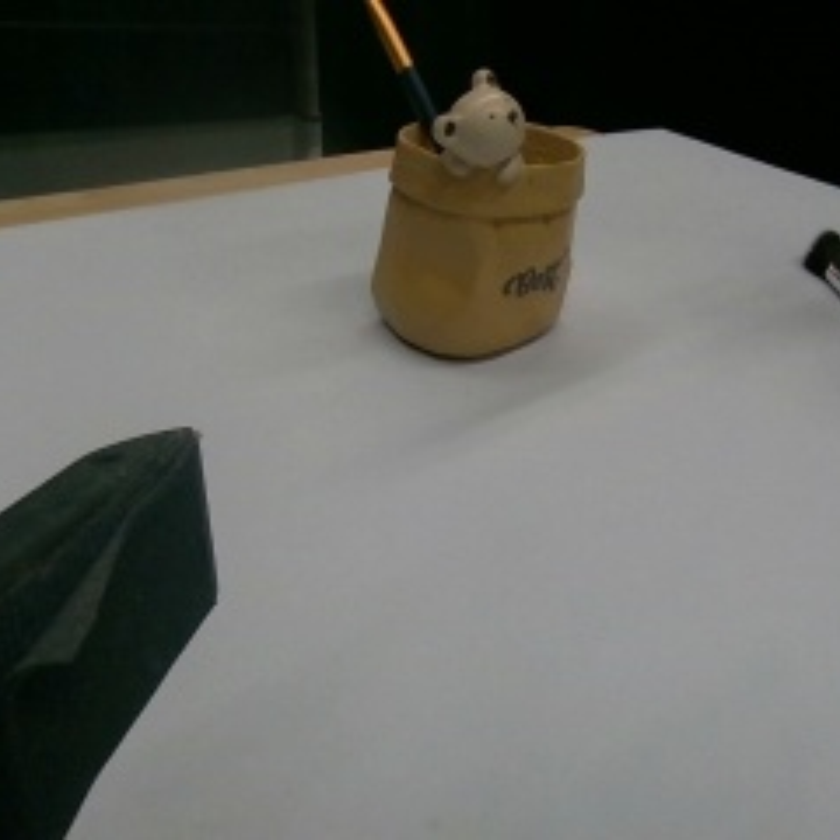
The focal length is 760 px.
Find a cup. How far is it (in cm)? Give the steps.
Position in the image: (474, 260)
Opposite edges: (388, 224), (567, 254)
Apparent span = sqrt((567 - 388)^2 + (254 - 224)^2) = 181 px
Physical span: about 7.2 cm
Distance = focal length * physical span / apparent span = 760 * 7.2 / 181 = 30.2 cm
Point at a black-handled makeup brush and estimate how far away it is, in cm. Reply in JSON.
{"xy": [831, 260], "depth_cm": 41.4}
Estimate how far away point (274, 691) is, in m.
0.176
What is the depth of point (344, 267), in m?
0.374
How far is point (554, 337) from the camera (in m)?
0.336
